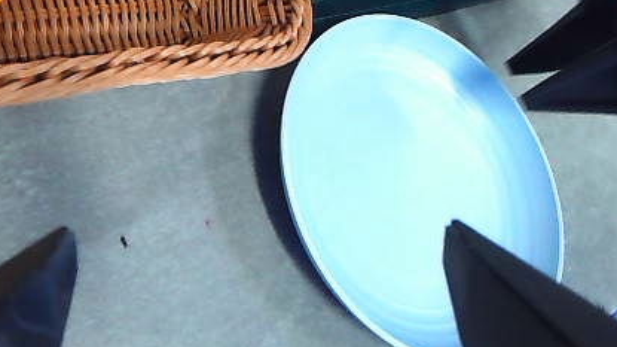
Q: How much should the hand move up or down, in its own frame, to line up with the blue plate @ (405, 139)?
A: 10.8 centimeters down
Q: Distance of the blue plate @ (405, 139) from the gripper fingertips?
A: 30.3 centimeters
